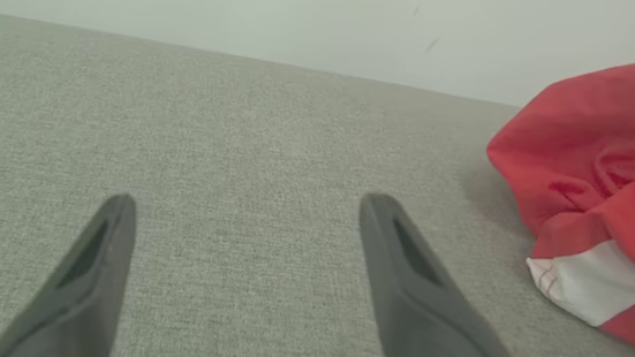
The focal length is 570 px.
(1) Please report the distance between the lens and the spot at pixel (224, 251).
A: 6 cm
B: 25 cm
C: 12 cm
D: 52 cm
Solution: B
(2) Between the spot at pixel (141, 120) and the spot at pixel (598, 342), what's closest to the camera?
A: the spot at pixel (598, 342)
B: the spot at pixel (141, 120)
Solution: A
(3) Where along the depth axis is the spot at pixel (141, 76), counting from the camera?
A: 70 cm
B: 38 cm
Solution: B
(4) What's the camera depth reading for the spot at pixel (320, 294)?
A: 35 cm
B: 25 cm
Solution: B
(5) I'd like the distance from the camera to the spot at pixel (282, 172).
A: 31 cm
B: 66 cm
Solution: A
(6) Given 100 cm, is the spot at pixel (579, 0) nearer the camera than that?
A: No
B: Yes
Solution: B
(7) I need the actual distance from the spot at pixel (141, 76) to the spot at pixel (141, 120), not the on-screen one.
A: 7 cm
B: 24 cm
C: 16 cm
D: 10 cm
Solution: A
